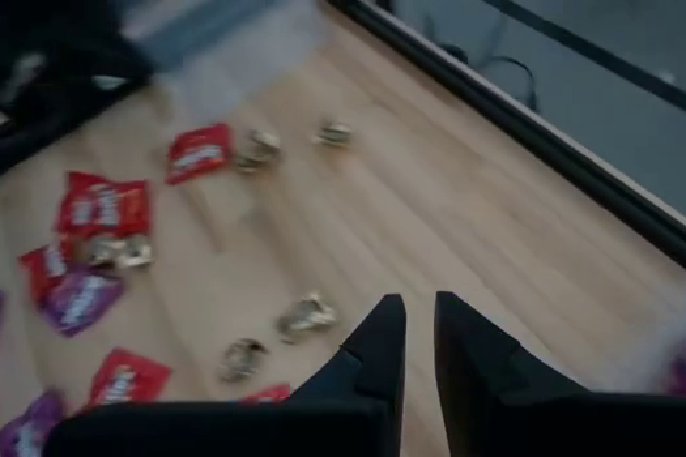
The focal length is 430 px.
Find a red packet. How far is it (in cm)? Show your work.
Position in the image: (199, 152)
Edge pixels: (168, 162), (229, 142)
Size in the image = sqrt((229 - 168)^2 + (162 - 142)^2) = 64 px
Real size ≈ 7.9 cm
Distance = focal length * real size / size in the image = 430 * 7.9 / 64 = 53.1 cm
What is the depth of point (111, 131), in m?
0.57
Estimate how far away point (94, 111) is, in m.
0.60
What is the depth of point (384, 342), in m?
0.08
